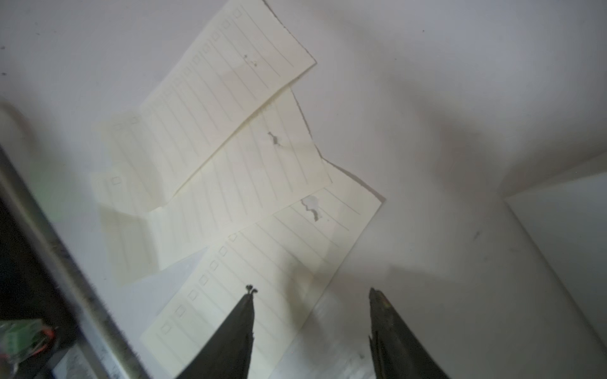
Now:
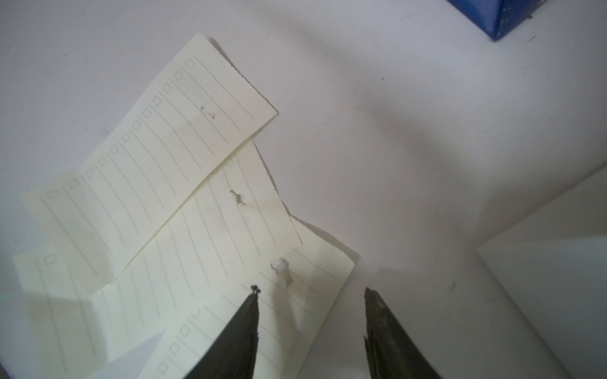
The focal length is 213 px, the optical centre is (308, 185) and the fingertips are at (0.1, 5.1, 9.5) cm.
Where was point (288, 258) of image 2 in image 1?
[318, 195]
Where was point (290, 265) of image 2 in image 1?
[319, 202]
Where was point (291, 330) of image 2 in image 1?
[317, 258]
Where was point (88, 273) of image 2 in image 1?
[145, 196]
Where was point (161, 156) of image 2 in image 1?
[208, 99]
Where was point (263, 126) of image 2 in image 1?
[301, 75]
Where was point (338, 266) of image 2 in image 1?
[364, 205]
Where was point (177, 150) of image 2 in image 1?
[222, 94]
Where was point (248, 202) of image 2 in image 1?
[283, 144]
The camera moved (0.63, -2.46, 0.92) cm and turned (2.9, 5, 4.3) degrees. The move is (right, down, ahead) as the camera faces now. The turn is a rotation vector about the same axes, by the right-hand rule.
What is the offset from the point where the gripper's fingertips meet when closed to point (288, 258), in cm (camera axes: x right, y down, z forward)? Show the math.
Match in image 1: (318, 195)
Lens distortion: small
With the camera's turn undone = (318, 195) rotated by (-2.9, -5, -4.3) degrees = (301, 206)
Disparity in y = 206 − 258 = -52 px
Pixels from centre = 206 − 185 = 21 px
Depth = (focal length × move down − pixels from centre × move ahead) ÷ disparity = (213 × (-2.46) − 21 × 0.92) ÷ (-52) = (-523.98 − 19.32) ÷ (-52) = -543.3 ÷ (-52) = 10.4 cm
Right of the camera ≈ -1.0 cm
Down from the camera ≈ 3.3 cm
From the fingertips = (right, down, depth) − fingertips = (-1.0, 3.3, 10.4) − (0.1, 5.1, 9.5) = (-1.1, -1.8, 0.9) cm
Would closing now pinch that exact spot? no
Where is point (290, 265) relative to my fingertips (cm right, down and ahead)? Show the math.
Match in image 1: (319, 202)
Lens distortion: small
With the camera's turn undone = (319, 202) rotated by (-2.9, -5, -4.3) degrees = (302, 213)
Disparity in y = 213 − 265 = -52 px
Pixels from centre = 213 − 185 = 28 px
Depth = (focal length × move down − pixels from centre × move ahead) ÷ disparity = (213 × (-2.46) − 28 × 0.92) ÷ (-52) = (-523.98 − 25.76) ÷ (-52) = -549.74 ÷ (-52) = 10.6 cm
Right of the camera ≈ -0.9 cm
Down from the camera ≈ 3.7 cm
From the fingertips = (right, down, depth) − fingertips = (-0.9, 3.7, 10.6) − (0.1, 5.1, 9.5) = (-1.0, -1.4, 1.1) cm
Would closing now pinch that exact spot? no
